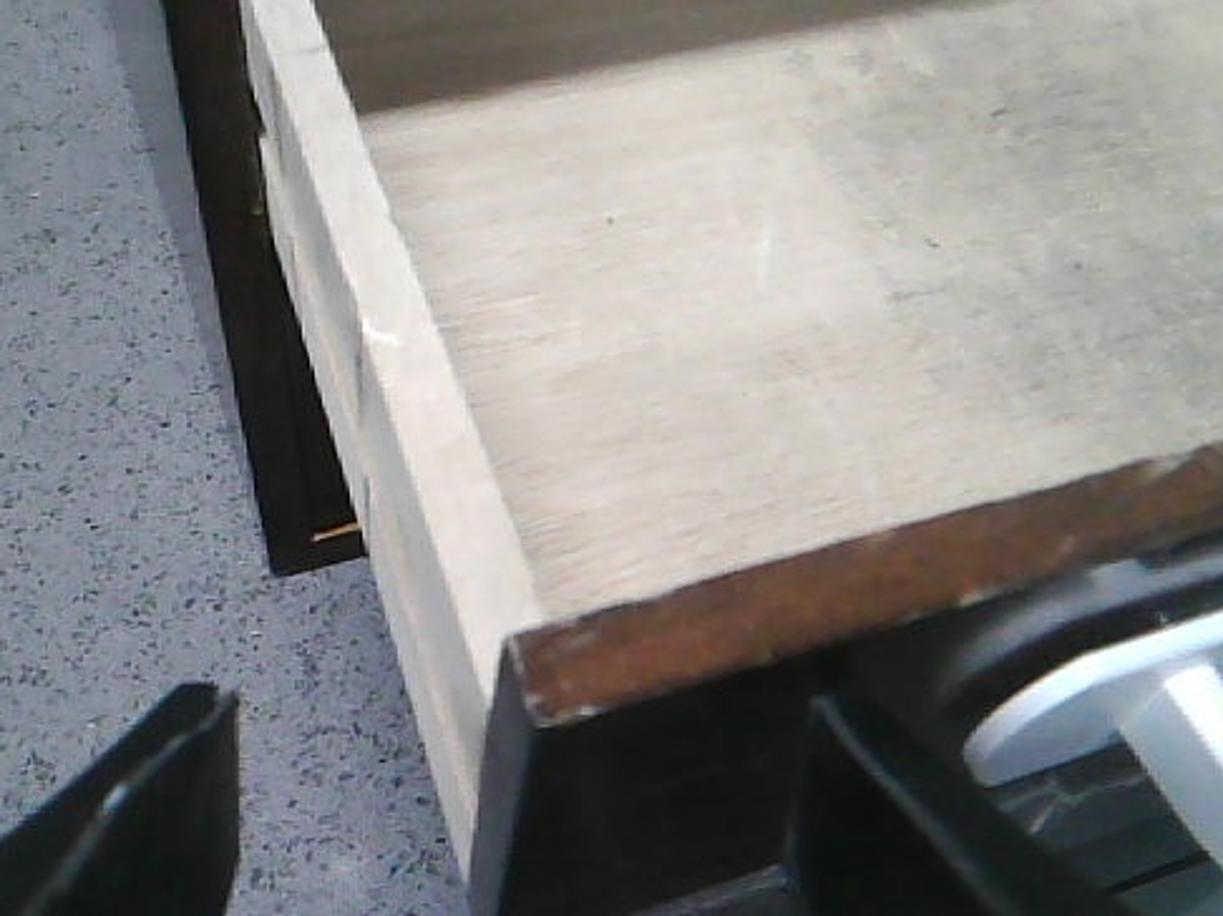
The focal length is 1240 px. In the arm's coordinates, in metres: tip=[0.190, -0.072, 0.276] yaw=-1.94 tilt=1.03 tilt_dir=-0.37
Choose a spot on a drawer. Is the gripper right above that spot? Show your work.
Drawer: pixel (773, 323)
Where the gripper would land: (518, 776)
Error right in the picture ≈ 0.050 m
Error up in the picture ≈ 0.117 m
Picture right, in the arm's axes = (cos(yaw), sin(yaw)) = (cos(-1.94), sin(-1.94)) = (-0.361, -0.933)
Picture up, in the arm's axes = (-sin(yaw), cos(yaw)) = (0.933, -0.361)
Move = error right · picture right + error up · picture up = 0.050 · (-0.361, -0.933) + 0.117 · (0.933, -0.361) = (0.091, -0.089) m
Target = tip + move = (0.190, -0.072) + (0.091, -0.089) = (0.281, -0.161) m
Length of the move = √(0.091² + (-0.089)²) = 0.127 m
Lined up (within 0.02 m)? 0.127 ≥ 0.02, so no
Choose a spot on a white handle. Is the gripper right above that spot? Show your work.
White handle: pixel (1201, 728)
Where the gripper would land: (518, 776)
Error right in the picture ≈ 0.074 m
Error up in the picture ≈ 0.013 m
Picture right, in the arm's axes = (cos(yaw), sin(yaw)) = (cos(-1.94), sin(-1.94)) = (-0.361, -0.933)
Picture up, in the arm's axes = (-sin(yaw), cos(yaw)) = (0.933, -0.361)
Move = error right · picture right + error up · picture up = 0.074 · (-0.361, -0.933) + 0.013 · (0.933, -0.361) = (-0.015, -0.074) m
Target = tip + move = (0.190, -0.072) + (-0.015, -0.074) = (0.175, -0.146) m
Length of the move = √((-0.015)² + (-0.074)²) = 0.076 m
Lined up (within 0.02 m)? 0.076 ≥ 0.02, so no
